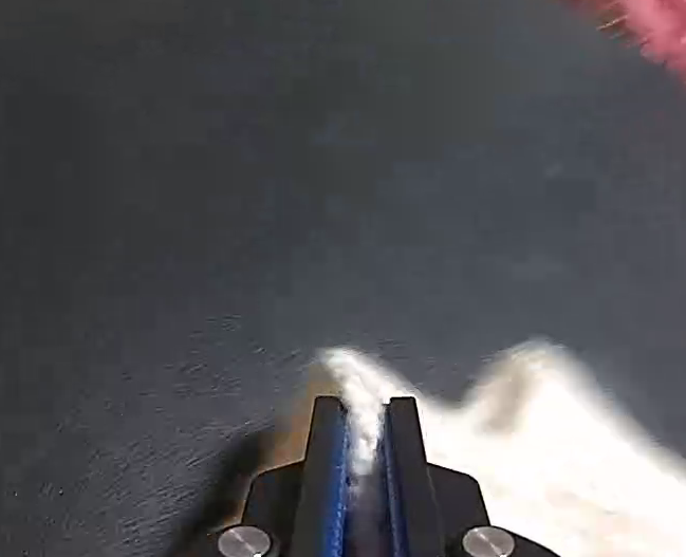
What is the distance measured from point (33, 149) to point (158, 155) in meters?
0.05

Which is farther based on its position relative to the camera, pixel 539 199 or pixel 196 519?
pixel 539 199

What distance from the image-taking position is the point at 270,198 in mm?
244

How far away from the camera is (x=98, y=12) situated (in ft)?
0.94

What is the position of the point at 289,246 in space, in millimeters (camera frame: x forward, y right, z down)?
(232, -19, -11)

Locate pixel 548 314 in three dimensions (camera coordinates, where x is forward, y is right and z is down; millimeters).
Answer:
(252, 82, 15)

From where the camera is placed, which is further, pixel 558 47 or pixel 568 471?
pixel 558 47

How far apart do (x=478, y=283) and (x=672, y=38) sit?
0.76 m

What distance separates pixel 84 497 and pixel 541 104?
1.042 feet

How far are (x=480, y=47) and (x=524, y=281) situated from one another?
0.615 ft

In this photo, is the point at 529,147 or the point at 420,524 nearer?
the point at 420,524

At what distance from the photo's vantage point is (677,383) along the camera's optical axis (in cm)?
25.3

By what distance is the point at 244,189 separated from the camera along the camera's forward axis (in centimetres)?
24.2

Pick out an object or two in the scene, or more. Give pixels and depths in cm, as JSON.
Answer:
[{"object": "sweater", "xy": [568, 486], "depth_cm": 16.4}]

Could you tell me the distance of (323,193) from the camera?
25.4cm

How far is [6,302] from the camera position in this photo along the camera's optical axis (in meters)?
0.18

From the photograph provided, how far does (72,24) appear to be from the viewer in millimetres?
274

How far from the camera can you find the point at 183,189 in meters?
0.23
